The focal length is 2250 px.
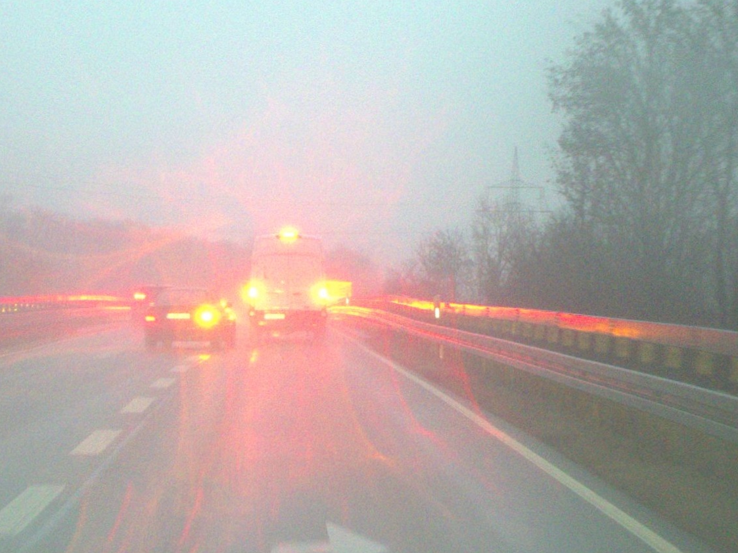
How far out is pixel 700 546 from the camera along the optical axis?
12.3 m

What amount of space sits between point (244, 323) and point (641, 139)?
1041 centimetres

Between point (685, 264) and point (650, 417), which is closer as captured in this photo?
point (650, 417)

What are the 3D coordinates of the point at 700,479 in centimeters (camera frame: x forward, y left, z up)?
(1696, -248, -152)

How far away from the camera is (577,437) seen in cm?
2089

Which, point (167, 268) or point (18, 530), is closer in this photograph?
point (18, 530)

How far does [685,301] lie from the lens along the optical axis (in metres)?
41.8

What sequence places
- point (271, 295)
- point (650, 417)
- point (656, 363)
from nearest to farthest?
point (656, 363)
point (650, 417)
point (271, 295)

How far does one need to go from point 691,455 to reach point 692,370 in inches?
29.1

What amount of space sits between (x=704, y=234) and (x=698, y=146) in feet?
9.82

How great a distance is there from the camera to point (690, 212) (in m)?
41.3

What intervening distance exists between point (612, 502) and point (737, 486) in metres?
1.21

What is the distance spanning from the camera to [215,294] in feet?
161

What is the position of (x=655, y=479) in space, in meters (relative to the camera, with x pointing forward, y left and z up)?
(16.29, -2.06, -1.45)

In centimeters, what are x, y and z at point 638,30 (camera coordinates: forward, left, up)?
(4498, -535, 485)

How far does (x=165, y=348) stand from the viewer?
1921 inches

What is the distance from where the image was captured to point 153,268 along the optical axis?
4883 centimetres

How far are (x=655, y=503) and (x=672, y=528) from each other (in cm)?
182

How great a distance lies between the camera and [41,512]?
1387 cm

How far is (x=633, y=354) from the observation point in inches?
850

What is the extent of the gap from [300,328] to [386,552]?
4422cm

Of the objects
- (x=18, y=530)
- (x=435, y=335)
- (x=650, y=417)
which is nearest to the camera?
(x=18, y=530)

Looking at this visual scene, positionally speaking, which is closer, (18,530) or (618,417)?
(18,530)
